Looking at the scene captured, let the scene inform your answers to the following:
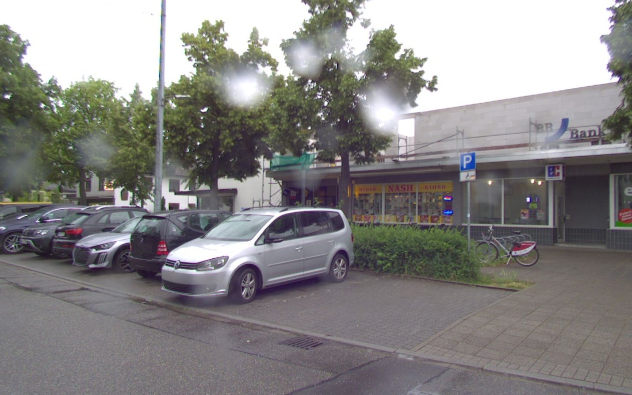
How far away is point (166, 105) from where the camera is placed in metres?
20.1

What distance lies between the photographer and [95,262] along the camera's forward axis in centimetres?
1092

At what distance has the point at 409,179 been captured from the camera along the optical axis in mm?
22626

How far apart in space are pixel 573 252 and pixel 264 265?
12.8m

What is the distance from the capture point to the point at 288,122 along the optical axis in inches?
633

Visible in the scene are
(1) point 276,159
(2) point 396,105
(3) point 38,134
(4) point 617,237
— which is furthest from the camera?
(3) point 38,134

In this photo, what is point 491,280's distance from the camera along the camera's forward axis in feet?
32.0

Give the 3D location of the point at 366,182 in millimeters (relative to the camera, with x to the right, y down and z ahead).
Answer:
(2824, -836, 24379)

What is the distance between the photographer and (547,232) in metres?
18.2

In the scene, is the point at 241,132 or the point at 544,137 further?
the point at 241,132

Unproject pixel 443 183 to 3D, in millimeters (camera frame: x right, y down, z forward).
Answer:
(6277, -666, 21509)

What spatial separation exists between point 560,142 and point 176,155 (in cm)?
1658

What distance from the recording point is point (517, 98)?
18.9 metres

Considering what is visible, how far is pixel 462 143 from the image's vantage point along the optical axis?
20481 mm

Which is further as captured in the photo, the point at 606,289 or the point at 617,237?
the point at 617,237

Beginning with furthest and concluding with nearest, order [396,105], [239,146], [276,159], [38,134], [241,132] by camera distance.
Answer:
[38,134] → [276,159] → [239,146] → [241,132] → [396,105]

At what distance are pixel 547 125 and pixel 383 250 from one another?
37.7 ft

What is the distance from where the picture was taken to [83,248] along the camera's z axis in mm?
11033

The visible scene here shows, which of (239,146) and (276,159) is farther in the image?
(276,159)

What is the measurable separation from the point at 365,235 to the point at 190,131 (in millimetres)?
11896

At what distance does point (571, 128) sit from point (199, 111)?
16048 mm

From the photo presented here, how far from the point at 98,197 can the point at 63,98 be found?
28.1 meters

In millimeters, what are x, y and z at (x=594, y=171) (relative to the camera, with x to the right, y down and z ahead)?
(10986, -985, 17208)
